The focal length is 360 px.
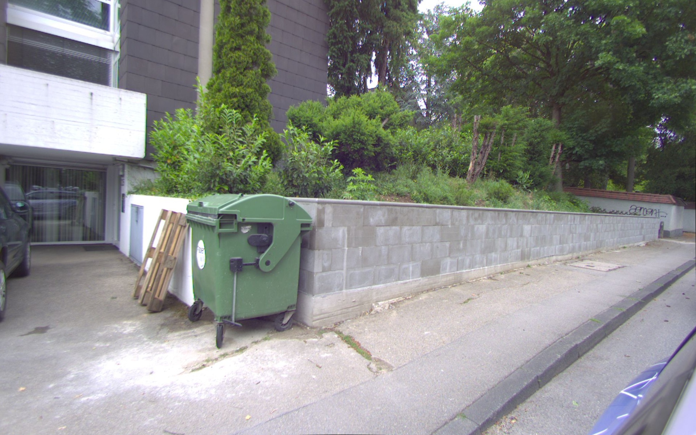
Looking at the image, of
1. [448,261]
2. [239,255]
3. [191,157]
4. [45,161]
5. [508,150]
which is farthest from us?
[508,150]

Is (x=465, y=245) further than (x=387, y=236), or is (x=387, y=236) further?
(x=465, y=245)

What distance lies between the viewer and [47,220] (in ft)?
29.6

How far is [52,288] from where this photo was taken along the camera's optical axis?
206 inches

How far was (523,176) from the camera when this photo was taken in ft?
46.4

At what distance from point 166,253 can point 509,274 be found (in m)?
5.85

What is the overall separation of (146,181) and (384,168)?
18.2ft

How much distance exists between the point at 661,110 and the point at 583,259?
37.9 feet

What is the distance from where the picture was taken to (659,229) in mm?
17490

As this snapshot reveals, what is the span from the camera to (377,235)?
4692mm

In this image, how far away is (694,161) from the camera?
20.2 meters

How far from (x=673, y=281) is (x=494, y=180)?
198 inches

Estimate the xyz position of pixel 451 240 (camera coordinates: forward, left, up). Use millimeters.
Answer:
(5777, -1732, -414)

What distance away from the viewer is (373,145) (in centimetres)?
736

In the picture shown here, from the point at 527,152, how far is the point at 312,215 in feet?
42.8

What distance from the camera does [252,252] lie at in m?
3.54

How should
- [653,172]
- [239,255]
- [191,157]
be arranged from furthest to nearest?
1. [653,172]
2. [191,157]
3. [239,255]

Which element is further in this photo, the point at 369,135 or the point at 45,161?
the point at 45,161

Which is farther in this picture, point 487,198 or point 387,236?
point 487,198

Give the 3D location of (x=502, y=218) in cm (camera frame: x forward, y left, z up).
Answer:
(694, -307, -8)

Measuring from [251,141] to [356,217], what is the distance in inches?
85.7

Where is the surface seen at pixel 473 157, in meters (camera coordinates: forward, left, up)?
(11.26, -4.09, 1.68)

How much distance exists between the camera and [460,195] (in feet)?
27.4
